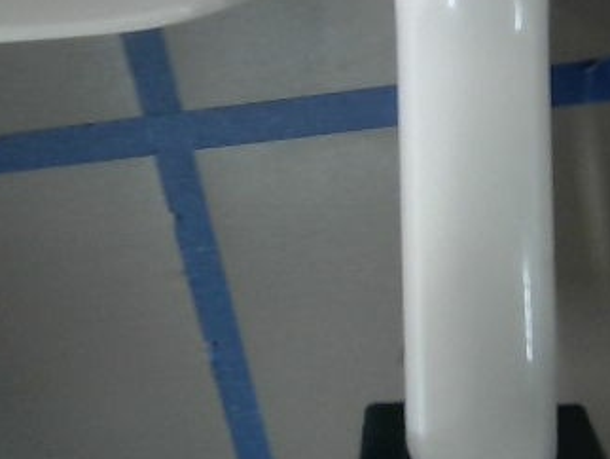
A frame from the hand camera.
The spot at <235, 19> vs the spot at <266, 395>: is the first one nearer the camera? (Y/N)
Y
Estimate how far the spot at <341, 274> lies from the spot at <266, 395> in the physical scene. (Unit: centimetres)
I'd say 4.3 cm.
Give the 3D distance separating the spot at <434, 219> and the spot at <235, 19>. (Unit: centimetres)
Around 8.5 cm, point to point.
How far does the spot at <17, 110> lie from the point of view of this shot? (Unit: centimetres)
21.5 cm.
How far into the scene is the spot at <381, 456>, counting from the camera? (Unit: centimetres)
Close to 14.1 cm.
